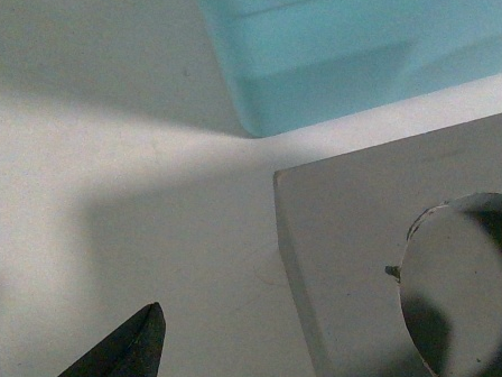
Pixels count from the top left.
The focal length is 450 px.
Input: Please tell me how far I should go up or down in the tool frame to center on the box at 327,28. Report lengths in millimetres.
Output: Roughly 51 mm up.
Input: Advance the TCP 100 mm along its approach direction: would it remain short of the box at 327,28? Yes or no?
Output: no
